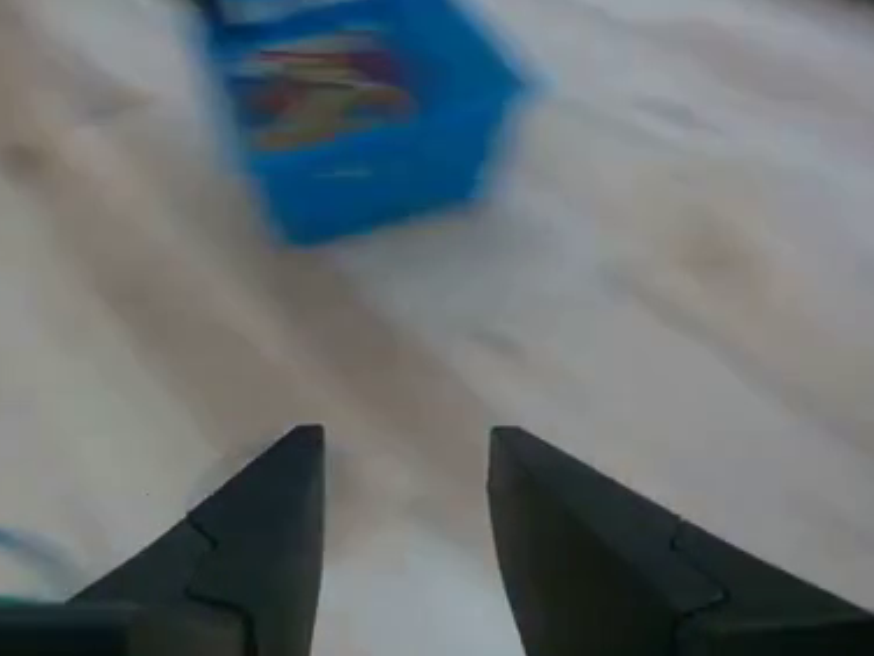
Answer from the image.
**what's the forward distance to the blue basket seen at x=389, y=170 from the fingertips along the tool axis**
Approx. 193mm.

